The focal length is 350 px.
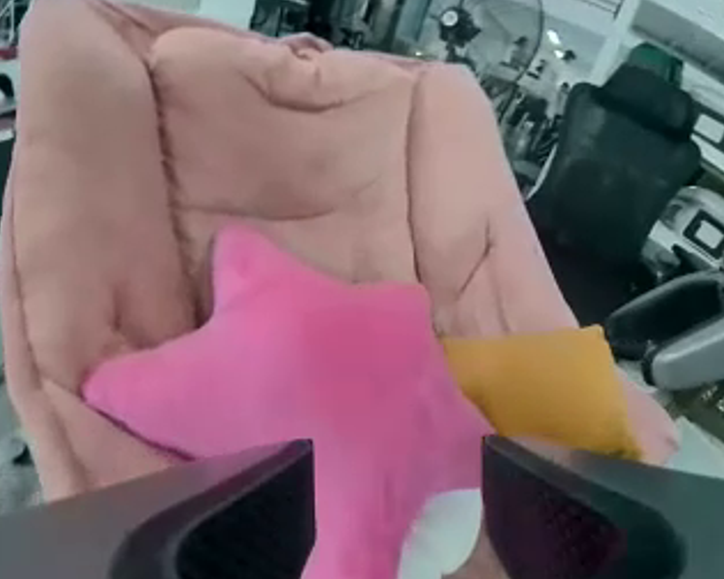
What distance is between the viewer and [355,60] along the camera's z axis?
41.0cm

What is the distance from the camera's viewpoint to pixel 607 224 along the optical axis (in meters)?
0.99

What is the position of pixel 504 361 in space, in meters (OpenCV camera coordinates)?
(0.159, 0.083, 0.364)

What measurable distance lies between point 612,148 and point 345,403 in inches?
47.72

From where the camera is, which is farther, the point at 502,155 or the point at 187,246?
the point at 502,155

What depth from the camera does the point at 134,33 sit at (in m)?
0.26

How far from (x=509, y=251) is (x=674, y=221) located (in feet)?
4.09

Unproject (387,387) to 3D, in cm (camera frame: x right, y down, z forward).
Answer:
(1.9, 7.5, 26.0)

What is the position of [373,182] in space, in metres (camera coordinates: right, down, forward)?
(0.015, -0.149, 0.467)

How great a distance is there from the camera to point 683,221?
1044 millimetres

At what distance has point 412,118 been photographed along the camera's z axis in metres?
0.48

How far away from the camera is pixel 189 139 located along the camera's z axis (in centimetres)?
31.7

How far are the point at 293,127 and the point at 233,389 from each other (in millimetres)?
290

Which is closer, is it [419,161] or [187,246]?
[187,246]

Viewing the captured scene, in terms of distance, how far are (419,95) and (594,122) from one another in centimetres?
85.7

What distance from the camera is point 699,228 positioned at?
101.2 centimetres

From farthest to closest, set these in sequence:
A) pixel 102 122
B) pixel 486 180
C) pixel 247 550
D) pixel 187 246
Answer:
1. pixel 486 180
2. pixel 187 246
3. pixel 102 122
4. pixel 247 550

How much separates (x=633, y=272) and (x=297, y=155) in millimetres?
1179

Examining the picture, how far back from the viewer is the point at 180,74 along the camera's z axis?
292 millimetres

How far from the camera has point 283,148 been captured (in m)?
0.37

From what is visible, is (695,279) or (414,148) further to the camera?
(414,148)

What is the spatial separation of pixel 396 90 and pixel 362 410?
0.43 meters

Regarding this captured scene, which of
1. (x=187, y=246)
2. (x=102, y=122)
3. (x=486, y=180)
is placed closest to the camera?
(x=102, y=122)
